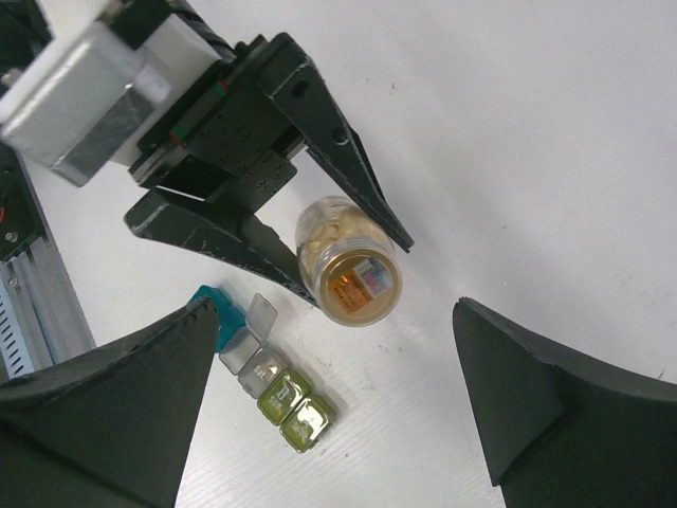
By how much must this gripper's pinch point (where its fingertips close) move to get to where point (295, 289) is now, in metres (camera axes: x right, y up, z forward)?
(-0.023, 0.000, 0.073)

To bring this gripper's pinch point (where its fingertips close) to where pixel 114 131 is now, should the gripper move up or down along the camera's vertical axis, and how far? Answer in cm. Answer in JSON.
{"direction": "up", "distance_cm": 5.3}

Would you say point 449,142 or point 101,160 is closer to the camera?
point 101,160

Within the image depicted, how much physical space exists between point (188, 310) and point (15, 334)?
49.8 cm

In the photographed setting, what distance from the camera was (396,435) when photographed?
0.33 m

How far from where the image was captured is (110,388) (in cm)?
7.9

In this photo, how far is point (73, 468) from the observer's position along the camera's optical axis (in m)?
0.07

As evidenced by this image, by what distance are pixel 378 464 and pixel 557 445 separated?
0.938 ft

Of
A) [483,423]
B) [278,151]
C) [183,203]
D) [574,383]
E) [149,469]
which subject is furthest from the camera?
[278,151]

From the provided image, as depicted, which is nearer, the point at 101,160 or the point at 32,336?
the point at 101,160

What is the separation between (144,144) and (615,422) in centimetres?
17.3

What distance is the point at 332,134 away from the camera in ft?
0.60

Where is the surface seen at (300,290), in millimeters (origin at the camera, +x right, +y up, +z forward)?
(-21, -18, 223)

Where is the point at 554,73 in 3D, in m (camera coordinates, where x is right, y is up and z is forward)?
(0.183, 0.156, 0.347)

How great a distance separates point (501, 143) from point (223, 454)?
14.60 inches

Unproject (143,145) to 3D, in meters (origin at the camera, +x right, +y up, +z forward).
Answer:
(-0.079, 0.045, 0.164)

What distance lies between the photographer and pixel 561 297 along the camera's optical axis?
1.031 feet

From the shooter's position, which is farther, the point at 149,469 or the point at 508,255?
the point at 508,255

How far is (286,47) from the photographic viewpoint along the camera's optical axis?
15.3 cm

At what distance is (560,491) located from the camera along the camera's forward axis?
80mm

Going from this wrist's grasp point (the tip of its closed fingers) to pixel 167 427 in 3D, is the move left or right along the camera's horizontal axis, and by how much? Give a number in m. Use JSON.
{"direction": "left", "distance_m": 0.043}

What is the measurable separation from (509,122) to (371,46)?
6.19 inches

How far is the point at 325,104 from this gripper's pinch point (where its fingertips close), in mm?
84

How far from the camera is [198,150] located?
0.554 feet

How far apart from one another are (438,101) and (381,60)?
7.4 cm

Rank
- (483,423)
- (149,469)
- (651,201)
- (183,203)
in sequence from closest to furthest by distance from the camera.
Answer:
1. (149,469)
2. (483,423)
3. (183,203)
4. (651,201)

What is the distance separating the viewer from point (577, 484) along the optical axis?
0.07m
